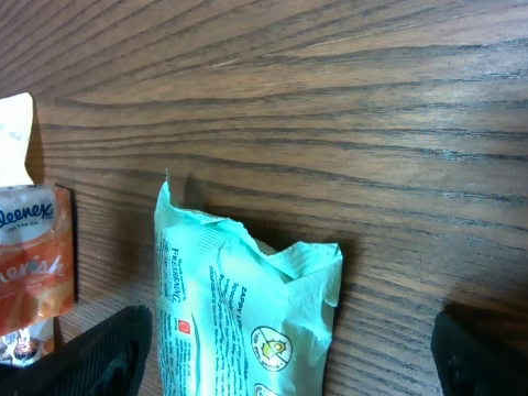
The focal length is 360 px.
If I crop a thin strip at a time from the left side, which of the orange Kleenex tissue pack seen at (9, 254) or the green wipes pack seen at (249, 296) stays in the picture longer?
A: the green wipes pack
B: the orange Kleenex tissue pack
A
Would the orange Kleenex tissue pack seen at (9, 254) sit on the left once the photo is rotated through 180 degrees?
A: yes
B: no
B
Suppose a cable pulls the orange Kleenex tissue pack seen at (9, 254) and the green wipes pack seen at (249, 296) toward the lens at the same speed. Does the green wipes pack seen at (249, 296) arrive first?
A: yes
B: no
A
